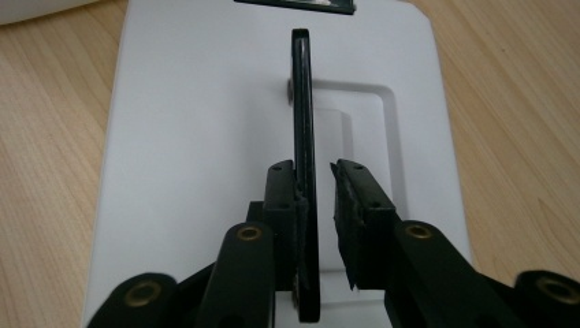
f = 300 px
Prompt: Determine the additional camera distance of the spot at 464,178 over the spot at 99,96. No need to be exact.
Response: 0.03 metres.

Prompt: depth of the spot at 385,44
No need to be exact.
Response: 0.19 metres.

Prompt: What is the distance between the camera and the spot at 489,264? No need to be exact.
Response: 0.18 metres.

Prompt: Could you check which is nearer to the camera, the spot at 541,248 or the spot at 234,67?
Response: The spot at 234,67.

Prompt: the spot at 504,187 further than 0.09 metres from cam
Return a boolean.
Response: True

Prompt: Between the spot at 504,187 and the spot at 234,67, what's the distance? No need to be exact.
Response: 0.19 metres.

